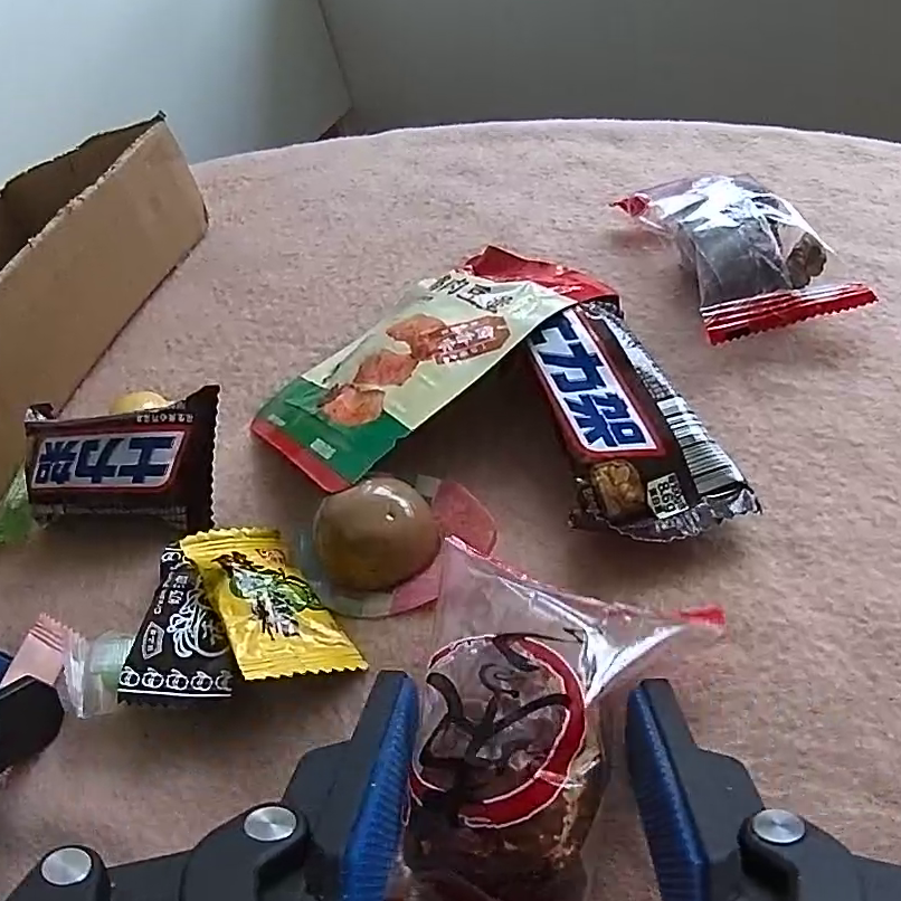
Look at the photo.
Is the red-edged dark packet seen at (148, 462) closer to the image's right edge than to its left edge?
1: no
2: yes
-> 1
Copying the photo's arrangement of the red-edged dark packet seen at (148, 462) and the brown egg-like snack seen at (377, 532) onto a shelf, which side would the red-edged dark packet seen at (148, 462) occupy, right or left?
1: right
2: left
-> 2
